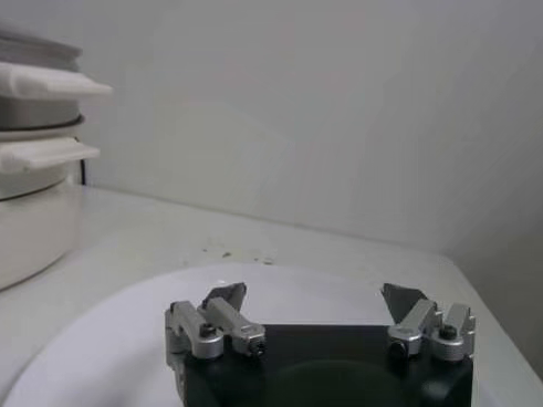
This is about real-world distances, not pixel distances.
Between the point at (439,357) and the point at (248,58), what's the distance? Estimated: 518 mm.
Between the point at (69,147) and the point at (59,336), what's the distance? Estimated: 174 mm.
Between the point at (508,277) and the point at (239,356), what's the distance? Estimated: 598 mm.
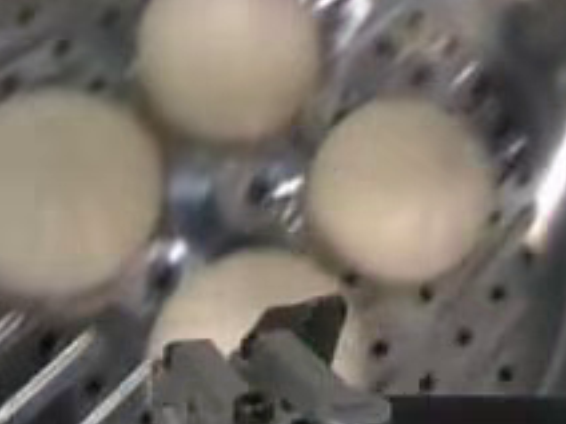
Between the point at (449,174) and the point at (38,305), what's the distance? Estimated: 157 mm.
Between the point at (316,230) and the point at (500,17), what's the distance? Estimated: 129 mm.
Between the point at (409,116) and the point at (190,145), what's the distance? Estimated: 92 mm.
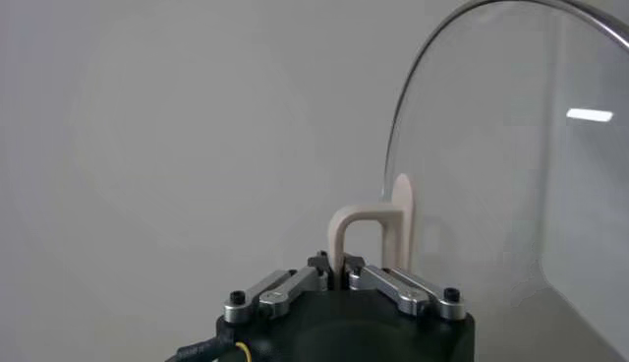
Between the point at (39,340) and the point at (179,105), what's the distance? Estimated: 679 mm.
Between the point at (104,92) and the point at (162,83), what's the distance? Estimated: 127 mm.
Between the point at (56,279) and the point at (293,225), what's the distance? Estimated: 580 mm.
